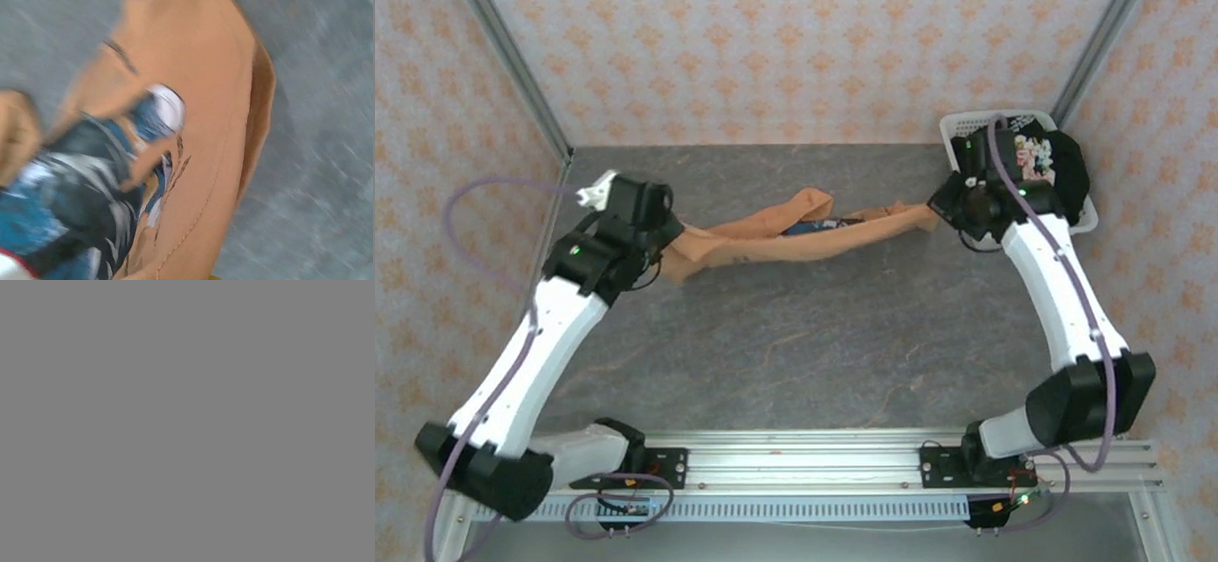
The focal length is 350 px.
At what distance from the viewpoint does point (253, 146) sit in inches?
10.63

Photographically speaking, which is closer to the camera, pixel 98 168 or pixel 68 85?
pixel 98 168

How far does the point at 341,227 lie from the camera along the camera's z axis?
247mm

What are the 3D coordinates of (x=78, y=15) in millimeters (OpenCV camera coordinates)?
(-103, -119, 339)

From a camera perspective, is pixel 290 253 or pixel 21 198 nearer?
pixel 290 253

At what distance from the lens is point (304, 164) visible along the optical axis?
257 mm

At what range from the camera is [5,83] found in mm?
376

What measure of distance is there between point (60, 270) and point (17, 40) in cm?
24.1

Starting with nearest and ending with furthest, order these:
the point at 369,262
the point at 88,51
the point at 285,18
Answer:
1. the point at 369,262
2. the point at 285,18
3. the point at 88,51

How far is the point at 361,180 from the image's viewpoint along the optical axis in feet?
0.795

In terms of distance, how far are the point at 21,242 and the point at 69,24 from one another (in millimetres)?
220

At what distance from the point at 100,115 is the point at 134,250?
126 millimetres

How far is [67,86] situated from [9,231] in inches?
6.15

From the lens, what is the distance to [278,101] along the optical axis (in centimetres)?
26.6

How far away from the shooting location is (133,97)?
306mm

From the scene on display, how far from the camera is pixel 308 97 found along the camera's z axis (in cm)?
25.7

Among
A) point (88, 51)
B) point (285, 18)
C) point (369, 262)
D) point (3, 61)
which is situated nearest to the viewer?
point (369, 262)

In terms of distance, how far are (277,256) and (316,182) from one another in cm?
6.6

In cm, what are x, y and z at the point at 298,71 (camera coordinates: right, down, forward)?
(8.5, -5.1, 26.0)

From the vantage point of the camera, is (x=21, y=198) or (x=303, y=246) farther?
(x=21, y=198)

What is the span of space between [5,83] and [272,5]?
0.285 metres

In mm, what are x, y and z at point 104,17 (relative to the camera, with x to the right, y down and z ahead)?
(-76, -113, 328)

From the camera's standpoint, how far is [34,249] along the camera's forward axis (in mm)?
340
